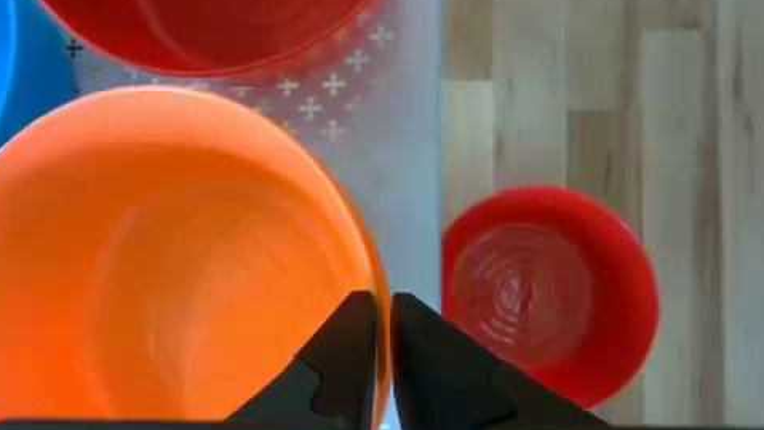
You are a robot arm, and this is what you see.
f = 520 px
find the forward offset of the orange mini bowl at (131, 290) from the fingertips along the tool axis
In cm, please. 3 cm along the approach axis.
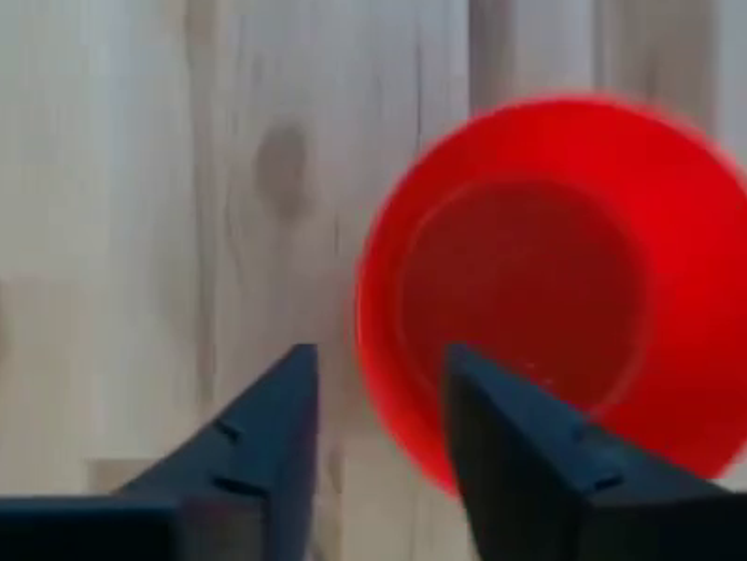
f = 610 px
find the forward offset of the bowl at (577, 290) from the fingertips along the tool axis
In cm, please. 8 cm along the approach axis.
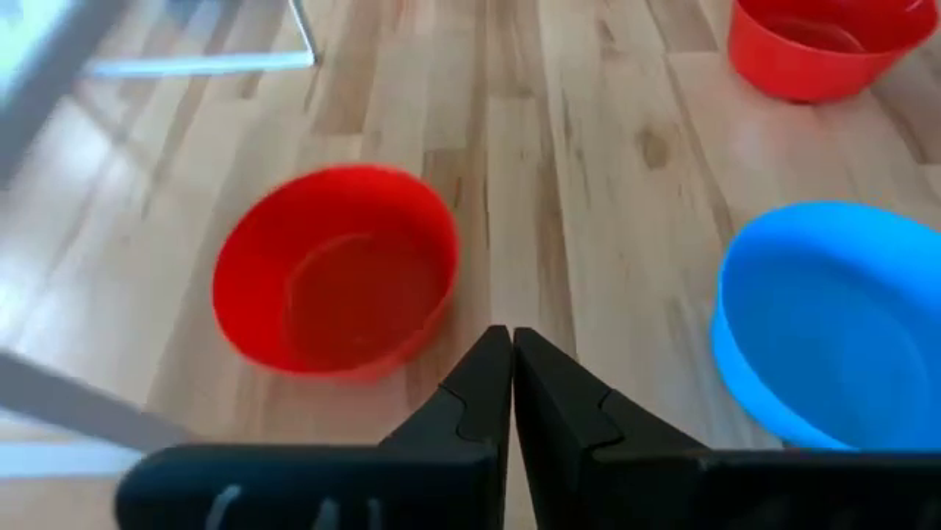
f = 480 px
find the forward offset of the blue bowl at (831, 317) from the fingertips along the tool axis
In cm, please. 12 cm along the approach axis.
